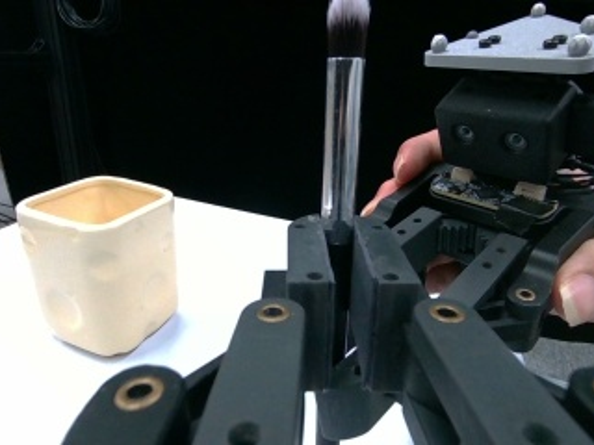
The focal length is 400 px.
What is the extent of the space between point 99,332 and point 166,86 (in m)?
1.029

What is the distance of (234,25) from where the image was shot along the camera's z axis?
3.404ft

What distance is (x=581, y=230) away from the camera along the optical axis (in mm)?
133

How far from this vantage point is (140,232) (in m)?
0.275

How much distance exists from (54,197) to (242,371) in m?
0.305

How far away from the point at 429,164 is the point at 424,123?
2.711ft

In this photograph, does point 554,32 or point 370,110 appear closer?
point 554,32

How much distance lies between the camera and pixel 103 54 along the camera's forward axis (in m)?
1.205

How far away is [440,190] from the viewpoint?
164 millimetres

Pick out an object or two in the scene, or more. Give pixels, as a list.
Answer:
- brush (342, 139)

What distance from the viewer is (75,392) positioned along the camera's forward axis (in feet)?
0.893

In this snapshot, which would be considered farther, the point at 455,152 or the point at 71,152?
the point at 71,152

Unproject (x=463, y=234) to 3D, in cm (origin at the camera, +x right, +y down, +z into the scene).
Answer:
(6.5, 0.5, 15.6)

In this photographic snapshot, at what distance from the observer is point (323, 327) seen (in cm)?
7.5

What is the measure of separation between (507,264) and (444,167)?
0.063 metres

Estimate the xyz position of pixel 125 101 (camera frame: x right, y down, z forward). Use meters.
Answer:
(-0.525, -0.372, 1.236)

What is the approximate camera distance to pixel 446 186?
0.164m

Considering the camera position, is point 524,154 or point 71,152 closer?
point 524,154
